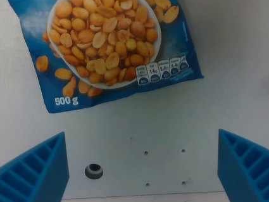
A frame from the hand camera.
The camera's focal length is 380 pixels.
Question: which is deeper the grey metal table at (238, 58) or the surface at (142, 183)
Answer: surface at (142, 183)

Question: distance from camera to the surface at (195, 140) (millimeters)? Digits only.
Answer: 435

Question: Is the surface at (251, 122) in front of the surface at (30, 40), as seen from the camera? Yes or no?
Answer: no

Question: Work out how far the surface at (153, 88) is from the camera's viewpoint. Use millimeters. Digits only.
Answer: 380

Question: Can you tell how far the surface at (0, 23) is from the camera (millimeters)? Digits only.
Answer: 380

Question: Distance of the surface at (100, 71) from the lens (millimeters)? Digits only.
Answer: 371

